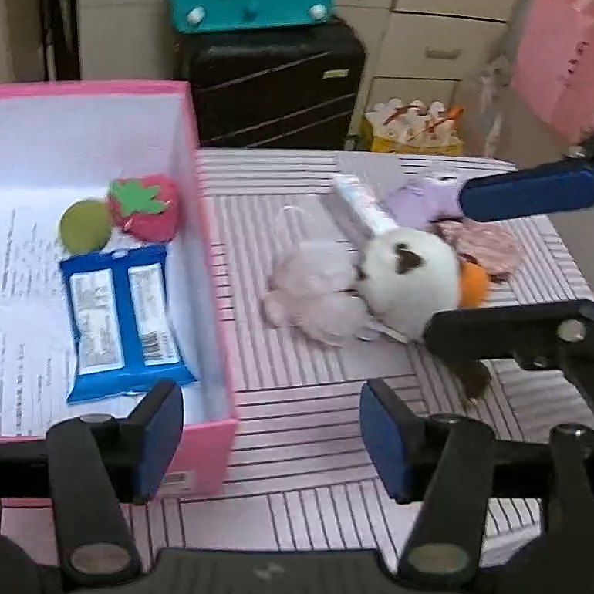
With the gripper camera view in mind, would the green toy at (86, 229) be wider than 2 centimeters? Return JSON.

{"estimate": true}

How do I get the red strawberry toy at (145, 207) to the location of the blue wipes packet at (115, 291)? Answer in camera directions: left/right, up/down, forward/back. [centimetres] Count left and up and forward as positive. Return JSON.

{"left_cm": 1.4, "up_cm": -6.4, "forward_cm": -3.9}

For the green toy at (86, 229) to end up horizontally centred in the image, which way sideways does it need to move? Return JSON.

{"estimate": "right"}

